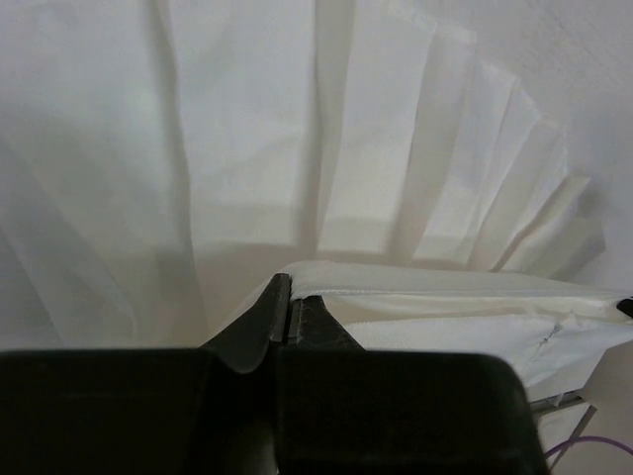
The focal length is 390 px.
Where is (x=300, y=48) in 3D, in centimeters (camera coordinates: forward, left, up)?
(18.4, 0.4, 9.1)

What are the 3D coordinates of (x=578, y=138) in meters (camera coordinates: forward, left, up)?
(0.331, -0.232, 0.089)

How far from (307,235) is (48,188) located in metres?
0.130

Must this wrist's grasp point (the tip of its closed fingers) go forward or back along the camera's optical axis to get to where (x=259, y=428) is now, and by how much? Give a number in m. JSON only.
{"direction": "back", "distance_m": 0.090}

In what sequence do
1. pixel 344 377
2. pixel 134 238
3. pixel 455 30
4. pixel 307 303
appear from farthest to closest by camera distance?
pixel 455 30 > pixel 134 238 > pixel 307 303 > pixel 344 377

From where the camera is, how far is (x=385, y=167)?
9.43 inches

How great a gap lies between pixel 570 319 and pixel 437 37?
0.233 metres

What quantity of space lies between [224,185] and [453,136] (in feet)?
0.514

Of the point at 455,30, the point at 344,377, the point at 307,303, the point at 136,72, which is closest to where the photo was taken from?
the point at 344,377

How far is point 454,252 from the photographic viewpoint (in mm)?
308

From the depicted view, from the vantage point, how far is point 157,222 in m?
0.192

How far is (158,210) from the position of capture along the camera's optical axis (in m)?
0.189

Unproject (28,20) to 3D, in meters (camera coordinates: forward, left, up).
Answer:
(0.132, 0.096, 0.076)

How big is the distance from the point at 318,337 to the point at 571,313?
292 mm

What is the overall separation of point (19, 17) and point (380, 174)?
0.183 meters

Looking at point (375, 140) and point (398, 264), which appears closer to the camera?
point (375, 140)

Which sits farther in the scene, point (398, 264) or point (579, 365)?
point (579, 365)

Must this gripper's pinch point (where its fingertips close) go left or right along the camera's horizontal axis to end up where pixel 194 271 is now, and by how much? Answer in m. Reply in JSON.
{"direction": "left", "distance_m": 0.057}

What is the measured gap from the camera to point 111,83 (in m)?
0.158

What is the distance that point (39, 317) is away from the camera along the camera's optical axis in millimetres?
176

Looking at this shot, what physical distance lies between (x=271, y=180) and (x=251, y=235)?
0.032m

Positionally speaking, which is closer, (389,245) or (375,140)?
(375,140)

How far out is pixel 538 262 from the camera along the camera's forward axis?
1.263 ft

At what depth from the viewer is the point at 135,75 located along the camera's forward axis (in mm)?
161

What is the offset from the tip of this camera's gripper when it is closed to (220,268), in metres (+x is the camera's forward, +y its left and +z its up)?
(0.066, 0.044, 0.002)

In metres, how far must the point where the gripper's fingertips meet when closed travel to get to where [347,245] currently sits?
0.106

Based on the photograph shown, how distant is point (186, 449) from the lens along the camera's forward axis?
1.31 inches
